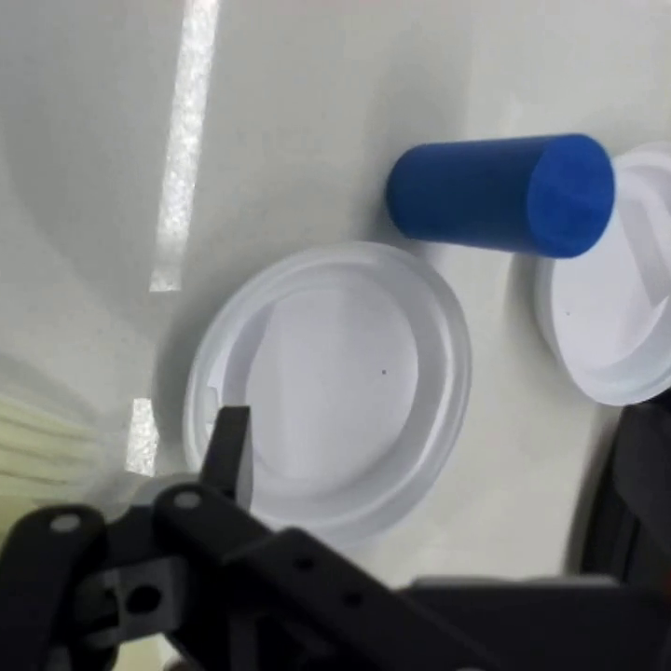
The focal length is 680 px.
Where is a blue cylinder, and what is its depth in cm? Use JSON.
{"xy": [515, 194], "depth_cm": 16.1}
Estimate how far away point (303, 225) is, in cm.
19.9
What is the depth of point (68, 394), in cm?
18.0
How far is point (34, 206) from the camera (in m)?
0.167
